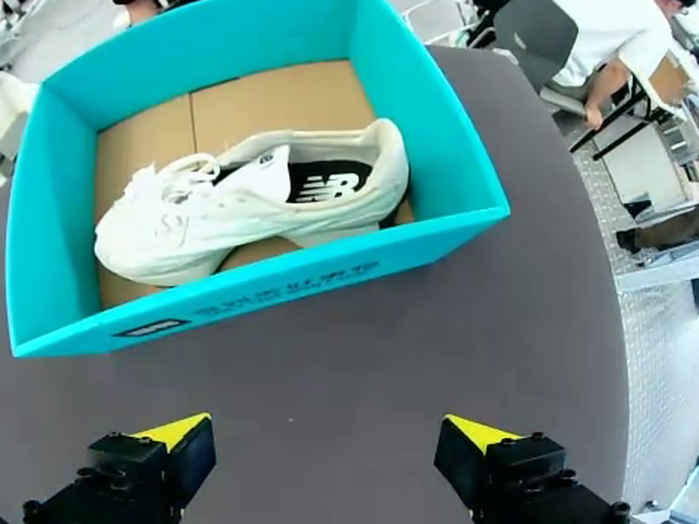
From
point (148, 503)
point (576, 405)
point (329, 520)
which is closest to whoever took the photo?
point (148, 503)

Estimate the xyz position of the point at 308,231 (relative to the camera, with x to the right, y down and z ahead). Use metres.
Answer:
(-0.031, -0.024, 0.239)

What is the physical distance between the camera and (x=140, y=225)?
0.709 feet

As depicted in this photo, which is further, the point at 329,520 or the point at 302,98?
the point at 302,98

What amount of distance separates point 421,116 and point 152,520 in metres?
0.303

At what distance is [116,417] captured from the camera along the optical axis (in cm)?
24.5

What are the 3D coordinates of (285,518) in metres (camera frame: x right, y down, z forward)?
(-0.063, 0.264, 0.245)

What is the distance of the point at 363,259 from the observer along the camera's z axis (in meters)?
0.203

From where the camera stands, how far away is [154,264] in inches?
8.89

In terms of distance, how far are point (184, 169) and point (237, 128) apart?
132mm

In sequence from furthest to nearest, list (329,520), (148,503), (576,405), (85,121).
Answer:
(576,405)
(85,121)
(329,520)
(148,503)

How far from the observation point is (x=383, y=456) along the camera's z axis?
10.78 inches

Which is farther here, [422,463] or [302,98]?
[302,98]

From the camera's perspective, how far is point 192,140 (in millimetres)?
317

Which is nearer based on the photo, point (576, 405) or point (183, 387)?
point (183, 387)

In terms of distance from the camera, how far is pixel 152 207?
0.213 meters

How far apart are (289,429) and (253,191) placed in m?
0.220

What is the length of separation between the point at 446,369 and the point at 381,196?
18.9cm

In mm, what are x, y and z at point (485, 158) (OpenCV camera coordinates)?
(94, -73, 197)

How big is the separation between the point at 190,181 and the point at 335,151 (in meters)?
0.120

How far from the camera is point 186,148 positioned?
31.4cm

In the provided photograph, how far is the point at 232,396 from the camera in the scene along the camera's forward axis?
0.887 feet

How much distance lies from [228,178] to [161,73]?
219 mm
